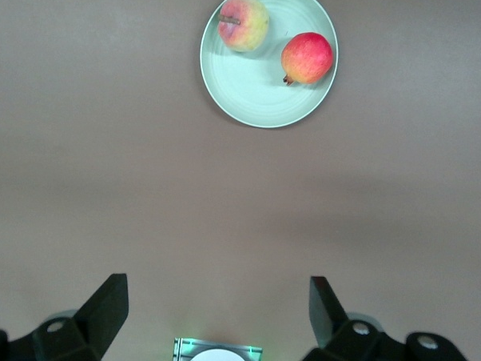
**Question:** From the wrist camera, does the peach near (244, 16) show up left or right of the gripper?
1. right
2. left
**Answer:** 1

**Question:** The gripper needs to line up with the green plate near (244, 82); what side-to-side move does that take?
**Answer:** 18 mm to the right.

**Question:** Using the camera on my hand, how far up or down is the peach near (244, 16) from where I point?
1. 251 mm up
2. 251 mm down
**Answer:** 1

